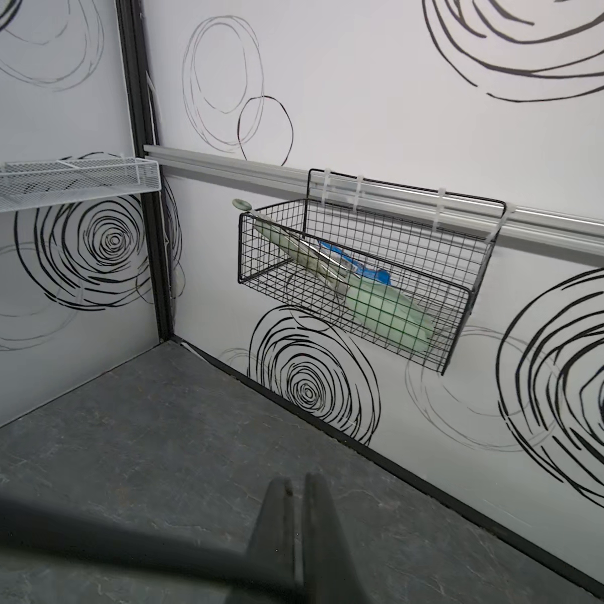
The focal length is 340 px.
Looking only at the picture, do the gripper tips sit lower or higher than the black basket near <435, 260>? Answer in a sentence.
In the picture, the gripper tips appear lower than the black basket near <435, 260>.

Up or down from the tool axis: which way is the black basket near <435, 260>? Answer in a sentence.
In the gripper frame, the vertical direction toward the black basket near <435, 260> is down.

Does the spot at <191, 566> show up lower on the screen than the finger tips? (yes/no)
Yes.

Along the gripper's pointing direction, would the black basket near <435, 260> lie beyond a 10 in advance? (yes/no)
yes

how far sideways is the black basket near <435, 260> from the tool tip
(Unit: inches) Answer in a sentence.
Taken left-right from the claw, the black basket near <435, 260> is located 7.4 in right.

